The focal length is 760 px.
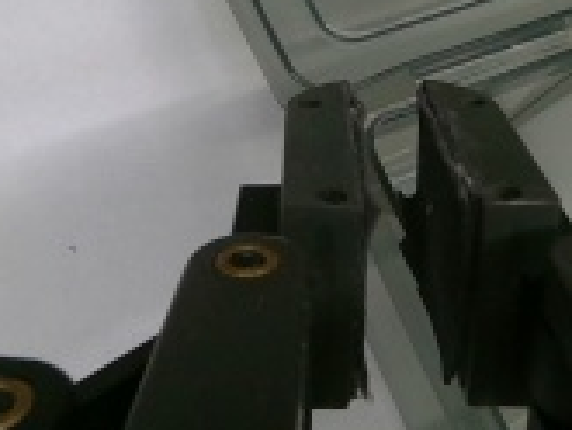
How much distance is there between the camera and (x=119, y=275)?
0.13 m

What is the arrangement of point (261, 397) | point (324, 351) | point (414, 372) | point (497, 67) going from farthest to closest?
point (414, 372), point (497, 67), point (324, 351), point (261, 397)

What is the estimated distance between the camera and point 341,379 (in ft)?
0.27

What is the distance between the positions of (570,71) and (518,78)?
1.7cm

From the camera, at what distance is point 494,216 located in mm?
76

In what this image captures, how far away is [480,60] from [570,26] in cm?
2.8

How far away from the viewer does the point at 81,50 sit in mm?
141

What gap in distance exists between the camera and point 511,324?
79mm

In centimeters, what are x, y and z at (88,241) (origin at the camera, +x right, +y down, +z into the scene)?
(-3.4, 0.4, 13.3)

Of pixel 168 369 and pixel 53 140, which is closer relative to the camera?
pixel 168 369

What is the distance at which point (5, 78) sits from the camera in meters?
0.14

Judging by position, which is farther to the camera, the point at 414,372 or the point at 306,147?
the point at 414,372

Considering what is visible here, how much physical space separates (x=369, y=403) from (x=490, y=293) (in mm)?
64

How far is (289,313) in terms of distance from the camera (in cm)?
6.6

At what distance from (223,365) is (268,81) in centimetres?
9.2

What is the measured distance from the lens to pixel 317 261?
3.11 inches

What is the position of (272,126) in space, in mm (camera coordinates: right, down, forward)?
(-2, -17, 145)

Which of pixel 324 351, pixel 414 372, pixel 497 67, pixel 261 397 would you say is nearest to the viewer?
pixel 261 397

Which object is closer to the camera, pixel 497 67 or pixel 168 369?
pixel 168 369

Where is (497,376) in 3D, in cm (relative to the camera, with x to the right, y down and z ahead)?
(2.3, 1.7, 8.1)

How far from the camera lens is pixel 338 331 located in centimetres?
8.1

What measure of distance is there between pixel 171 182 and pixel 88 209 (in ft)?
0.05

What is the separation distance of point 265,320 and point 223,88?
0.283ft
